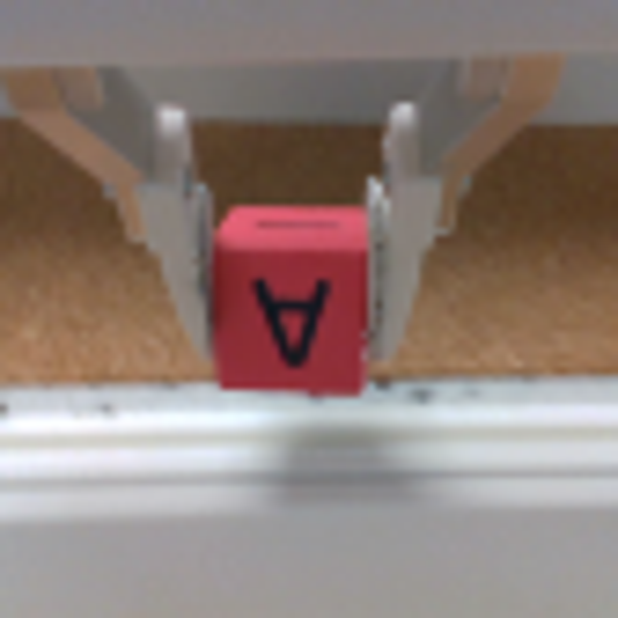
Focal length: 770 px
Of the spot at 268,445 and the spot at 526,305, which sits deeper in the scene? The spot at 526,305 is further.
Camera-wise, the spot at 562,187 or the spot at 386,518, which is closer? The spot at 386,518 is closer to the camera.
What's the depth of the spot at 150,511 in this frame? The depth is 0.206 meters.
How far off is the spot at 342,496 from the spot at 562,187? About 0.229 meters apart.
Find the depth of the spot at 342,496. I'd estimate 0.212 meters.
What distance is the spot at 415,437 from the camera at? Around 0.232 meters.
Distance from the spot at 150,511 to the spot at 268,445? I'd say 0.039 meters.
